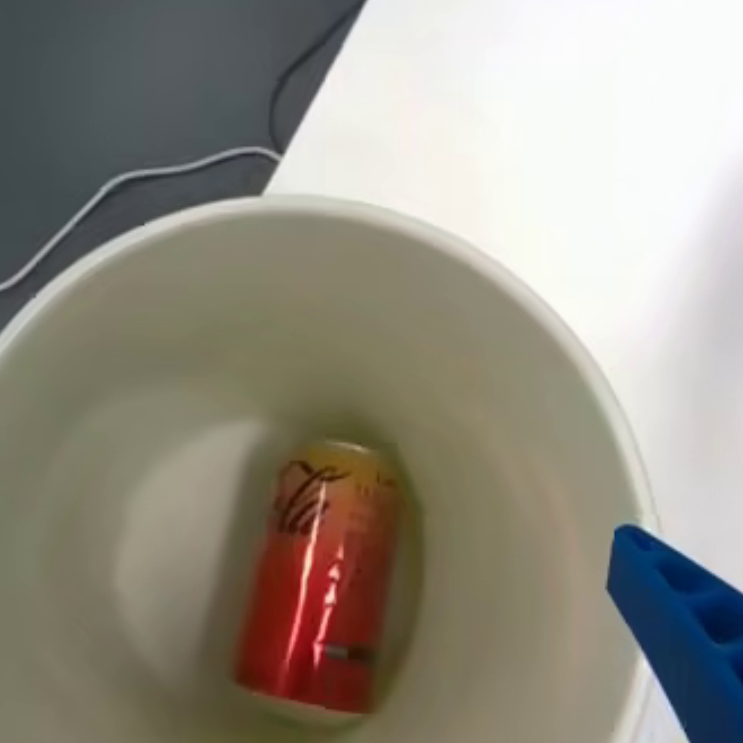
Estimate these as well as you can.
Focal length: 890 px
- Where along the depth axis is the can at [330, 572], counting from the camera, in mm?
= 377
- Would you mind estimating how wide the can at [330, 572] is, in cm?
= 6.1
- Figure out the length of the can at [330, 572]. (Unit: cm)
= 11.2
